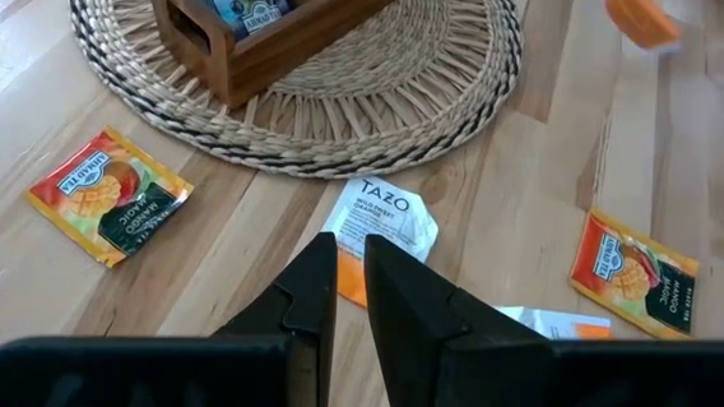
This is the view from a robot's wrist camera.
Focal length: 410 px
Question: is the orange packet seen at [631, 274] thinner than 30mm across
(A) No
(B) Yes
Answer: A

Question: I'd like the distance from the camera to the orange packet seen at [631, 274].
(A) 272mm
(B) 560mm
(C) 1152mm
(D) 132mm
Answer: A

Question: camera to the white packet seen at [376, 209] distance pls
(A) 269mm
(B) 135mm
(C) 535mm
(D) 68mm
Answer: A

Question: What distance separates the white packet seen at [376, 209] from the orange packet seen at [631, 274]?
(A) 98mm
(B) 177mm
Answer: B

